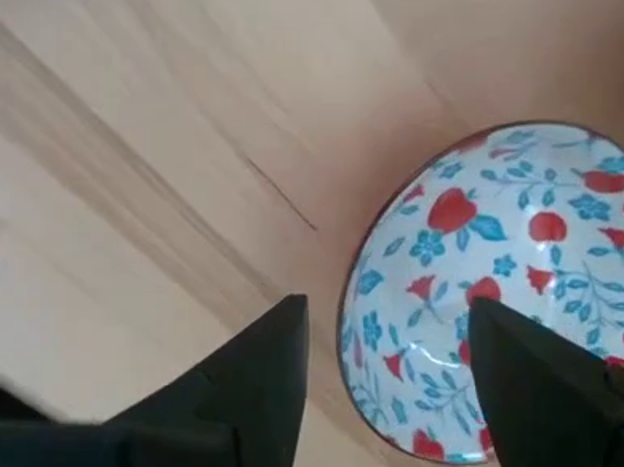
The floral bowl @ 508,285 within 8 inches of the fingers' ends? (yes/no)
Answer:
yes
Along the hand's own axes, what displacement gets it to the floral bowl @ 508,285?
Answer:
2.2 inches to the right, 1.4 inches down, 3.8 inches forward
